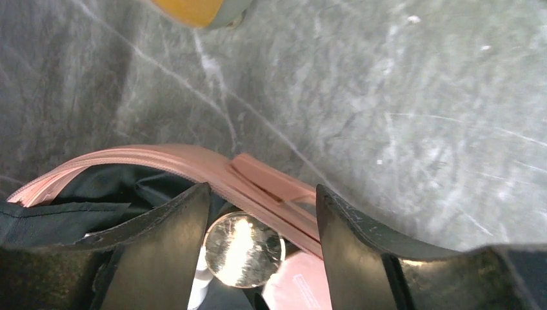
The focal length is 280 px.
Give the lateral move that would center the gripper on the gold-capped jar seen at (244, 250). Use cm. Count right as positive.
Answer: -1.3
I want to know how far the gold-capped jar seen at (244, 250) is from the camera. Use cm.
Answer: 19.0
